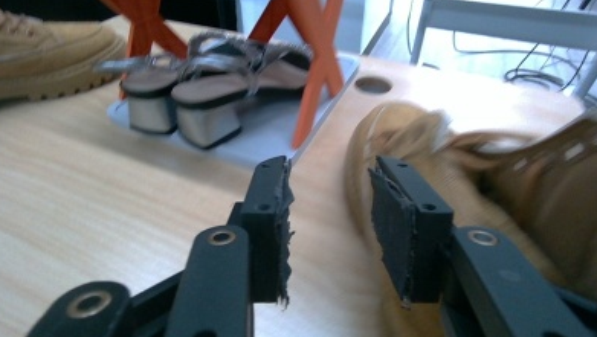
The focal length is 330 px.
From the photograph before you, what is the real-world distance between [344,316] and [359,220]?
7.6 cm

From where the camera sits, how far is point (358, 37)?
5.575ft

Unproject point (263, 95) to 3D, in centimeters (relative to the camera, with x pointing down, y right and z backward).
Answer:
(-9.2, -4.4, -41.4)

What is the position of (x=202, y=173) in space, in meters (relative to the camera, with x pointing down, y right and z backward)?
(0.004, -0.094, -0.325)

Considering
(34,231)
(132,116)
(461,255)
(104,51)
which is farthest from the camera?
(104,51)

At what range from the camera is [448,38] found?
2.060 metres

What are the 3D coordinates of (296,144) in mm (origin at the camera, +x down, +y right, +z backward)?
(-24, -1, -328)

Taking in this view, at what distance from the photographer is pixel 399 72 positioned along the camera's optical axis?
47.3 cm

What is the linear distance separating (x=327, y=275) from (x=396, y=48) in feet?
6.488

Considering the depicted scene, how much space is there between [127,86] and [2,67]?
19.8 centimetres

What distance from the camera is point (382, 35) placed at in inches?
82.55

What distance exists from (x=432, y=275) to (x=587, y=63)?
2377 mm

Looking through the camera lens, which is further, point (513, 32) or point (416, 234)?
point (513, 32)

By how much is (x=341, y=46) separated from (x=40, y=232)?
1.713 m

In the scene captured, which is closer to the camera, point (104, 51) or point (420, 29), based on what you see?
point (104, 51)

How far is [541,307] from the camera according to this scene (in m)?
0.051

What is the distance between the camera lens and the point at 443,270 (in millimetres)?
75

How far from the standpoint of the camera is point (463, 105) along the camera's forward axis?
405 mm

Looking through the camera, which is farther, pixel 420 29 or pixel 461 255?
pixel 420 29

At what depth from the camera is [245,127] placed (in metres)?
0.364

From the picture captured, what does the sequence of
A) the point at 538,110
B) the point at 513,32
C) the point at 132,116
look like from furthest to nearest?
1. the point at 513,32
2. the point at 538,110
3. the point at 132,116

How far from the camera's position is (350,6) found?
1616 millimetres

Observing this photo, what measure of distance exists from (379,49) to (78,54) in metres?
1.788
